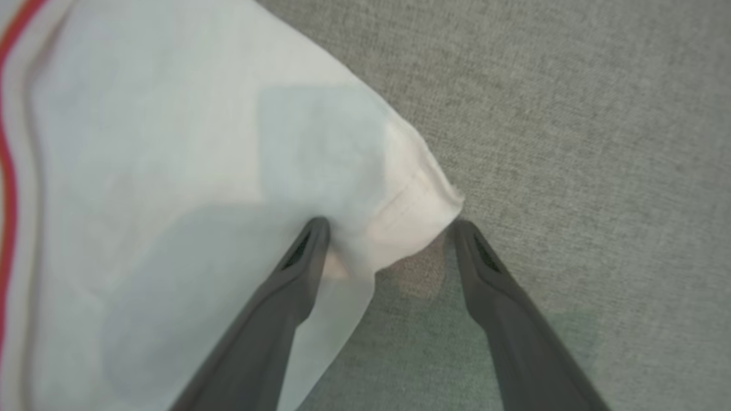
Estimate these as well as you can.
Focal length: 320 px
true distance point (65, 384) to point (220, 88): 10.0 centimetres
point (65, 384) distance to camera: 9.5 centimetres
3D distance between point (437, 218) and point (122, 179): 8.8 centimetres
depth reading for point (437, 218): 9.5 centimetres
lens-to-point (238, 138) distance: 8.6 centimetres
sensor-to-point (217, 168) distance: 8.7 centimetres
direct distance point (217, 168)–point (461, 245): 7.2 centimetres
